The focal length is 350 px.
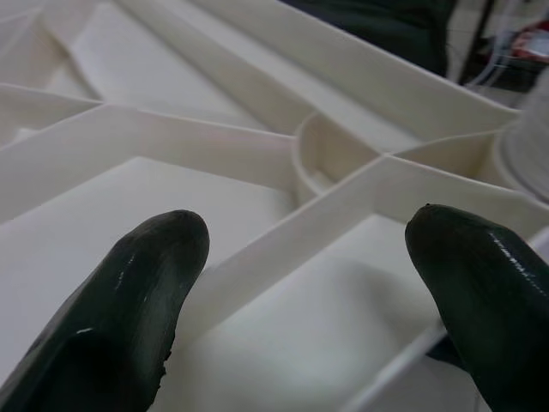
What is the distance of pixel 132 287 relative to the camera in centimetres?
6.2

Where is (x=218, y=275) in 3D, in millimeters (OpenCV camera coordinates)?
(-19, 22, 112)

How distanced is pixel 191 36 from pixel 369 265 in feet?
0.65

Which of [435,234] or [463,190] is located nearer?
[435,234]

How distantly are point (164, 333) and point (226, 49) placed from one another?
0.18m

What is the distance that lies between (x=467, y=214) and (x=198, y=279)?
0.258 feet

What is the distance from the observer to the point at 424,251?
0.09 metres

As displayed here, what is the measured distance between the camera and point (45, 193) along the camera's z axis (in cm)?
15.8

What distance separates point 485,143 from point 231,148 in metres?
0.11

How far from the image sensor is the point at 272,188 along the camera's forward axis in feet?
0.52

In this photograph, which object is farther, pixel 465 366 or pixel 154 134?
pixel 154 134

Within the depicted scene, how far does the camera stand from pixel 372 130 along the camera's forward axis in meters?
0.17

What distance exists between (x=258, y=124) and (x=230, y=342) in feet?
0.38

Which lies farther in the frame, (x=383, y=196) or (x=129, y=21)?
(x=129, y=21)

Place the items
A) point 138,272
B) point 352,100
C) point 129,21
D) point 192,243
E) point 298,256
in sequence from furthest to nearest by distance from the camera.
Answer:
point 129,21
point 352,100
point 298,256
point 192,243
point 138,272

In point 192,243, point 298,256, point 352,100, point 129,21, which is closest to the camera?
point 192,243

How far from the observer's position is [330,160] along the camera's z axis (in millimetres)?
162

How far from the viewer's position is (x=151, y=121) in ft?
0.54

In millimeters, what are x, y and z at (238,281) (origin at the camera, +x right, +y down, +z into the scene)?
(-13, 25, 115)

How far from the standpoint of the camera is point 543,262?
2.54 inches

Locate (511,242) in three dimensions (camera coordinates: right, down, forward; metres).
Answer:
(0.047, 0.007, 0.067)

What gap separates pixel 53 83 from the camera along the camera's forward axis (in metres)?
0.24
